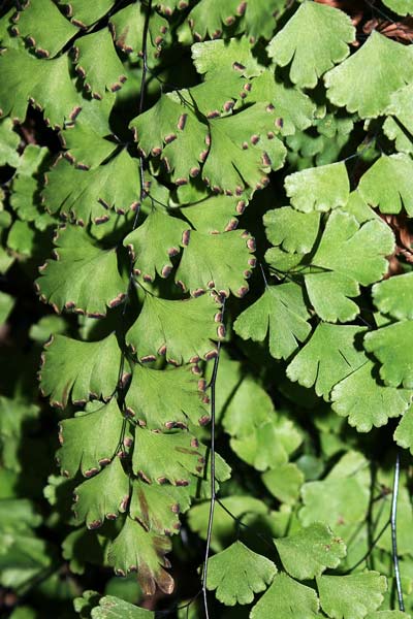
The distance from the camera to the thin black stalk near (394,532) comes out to 242 millimetres.
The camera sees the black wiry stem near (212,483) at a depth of 221 millimetres.
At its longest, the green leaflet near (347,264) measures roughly 21 millimetres.
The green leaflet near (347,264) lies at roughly 214 millimetres from the camera.
